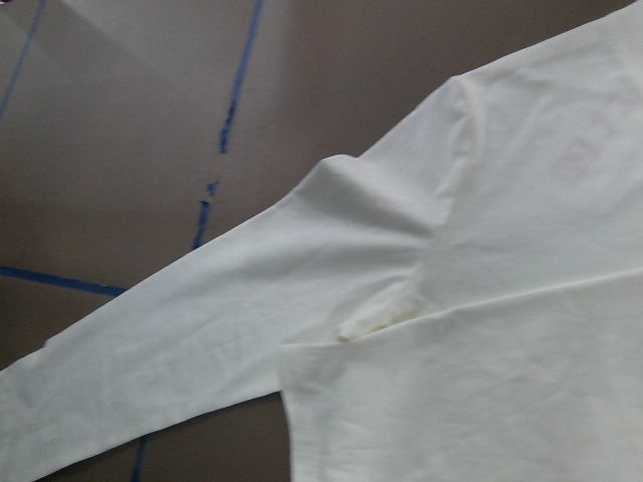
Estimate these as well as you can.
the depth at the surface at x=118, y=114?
I'd estimate 522 millimeters.
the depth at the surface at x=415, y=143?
I'd estimate 356 millimeters.
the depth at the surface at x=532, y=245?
I'd estimate 300 millimeters.
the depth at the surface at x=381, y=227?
I'd estimate 349 millimeters.
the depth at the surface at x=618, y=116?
I'd estimate 300 millimeters.
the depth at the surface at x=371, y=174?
I'd estimate 365 millimeters.
